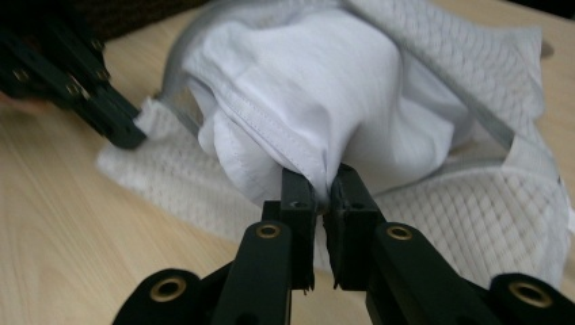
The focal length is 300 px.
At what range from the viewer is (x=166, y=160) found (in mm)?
203

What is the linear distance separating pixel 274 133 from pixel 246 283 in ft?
0.194

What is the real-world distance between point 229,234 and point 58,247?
0.108 meters

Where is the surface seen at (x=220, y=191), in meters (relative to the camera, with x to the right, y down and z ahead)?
(-0.044, 0.019, 0.196)

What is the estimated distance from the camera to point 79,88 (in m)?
0.174

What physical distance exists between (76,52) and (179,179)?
0.327ft

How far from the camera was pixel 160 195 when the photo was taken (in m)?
0.200

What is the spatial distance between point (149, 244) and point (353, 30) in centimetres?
16.8

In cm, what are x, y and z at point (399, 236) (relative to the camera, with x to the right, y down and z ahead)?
(2.7, 1.8, 7.1)

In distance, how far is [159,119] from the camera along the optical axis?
19.4 centimetres

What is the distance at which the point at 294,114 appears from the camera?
104mm

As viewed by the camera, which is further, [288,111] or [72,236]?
[72,236]

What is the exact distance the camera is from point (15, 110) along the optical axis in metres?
0.261

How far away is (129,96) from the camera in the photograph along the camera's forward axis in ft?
0.884

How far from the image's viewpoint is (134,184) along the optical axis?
8.00 inches

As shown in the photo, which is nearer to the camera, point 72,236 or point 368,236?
point 368,236

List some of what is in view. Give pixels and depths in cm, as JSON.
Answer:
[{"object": "white garment", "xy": [305, 87], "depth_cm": 10.2}]

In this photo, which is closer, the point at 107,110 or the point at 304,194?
the point at 304,194
